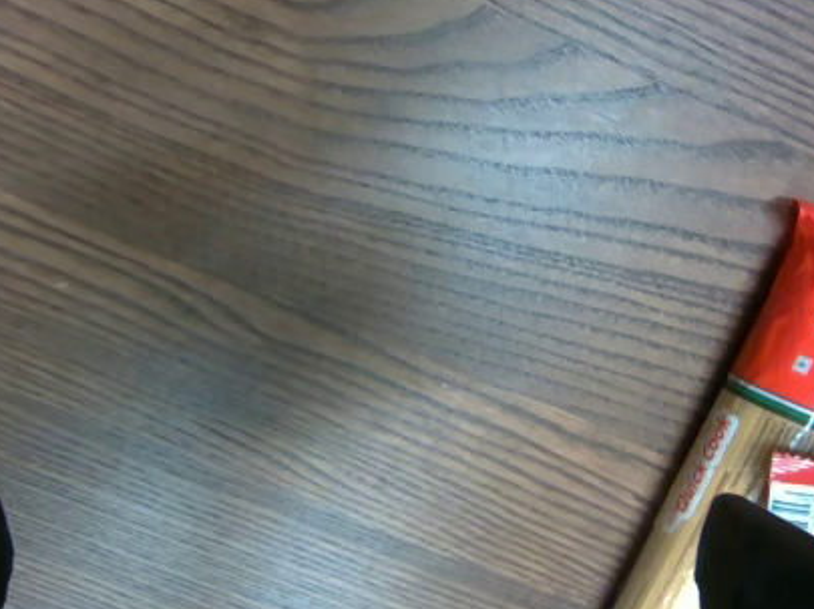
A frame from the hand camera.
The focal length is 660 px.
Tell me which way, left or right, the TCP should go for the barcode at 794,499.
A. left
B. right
B.

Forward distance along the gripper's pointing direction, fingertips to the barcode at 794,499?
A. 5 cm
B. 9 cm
B.

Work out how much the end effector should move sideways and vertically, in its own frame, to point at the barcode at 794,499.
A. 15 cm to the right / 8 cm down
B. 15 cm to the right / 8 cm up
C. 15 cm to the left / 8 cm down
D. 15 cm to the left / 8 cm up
A.

